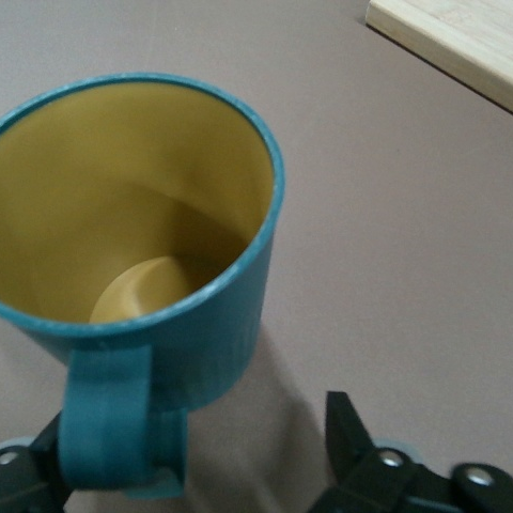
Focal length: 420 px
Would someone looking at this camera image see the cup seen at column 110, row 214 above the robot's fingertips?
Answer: yes
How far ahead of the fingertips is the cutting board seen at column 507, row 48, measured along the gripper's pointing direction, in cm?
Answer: 12.7
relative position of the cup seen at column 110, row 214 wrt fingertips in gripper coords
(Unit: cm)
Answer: 3.9 to the left; 8.0 up; 0.3 forward
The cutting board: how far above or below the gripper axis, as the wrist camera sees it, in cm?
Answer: 19.3 up
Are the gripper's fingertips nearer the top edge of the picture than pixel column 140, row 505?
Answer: yes
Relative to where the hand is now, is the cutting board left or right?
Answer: right
